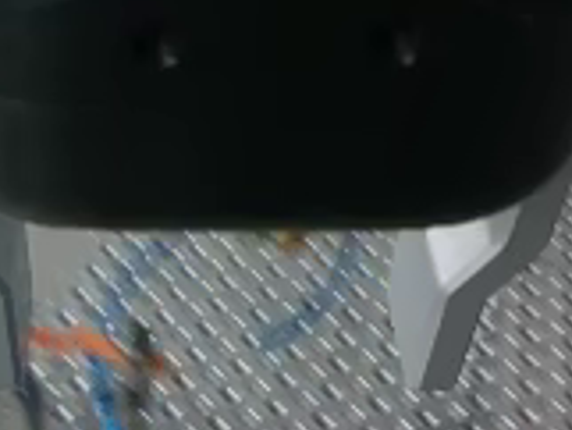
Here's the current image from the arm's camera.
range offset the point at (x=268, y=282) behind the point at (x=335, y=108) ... 44.1 centimetres
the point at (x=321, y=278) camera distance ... 53.9 centimetres
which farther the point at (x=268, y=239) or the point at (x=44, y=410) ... The point at (x=268, y=239)
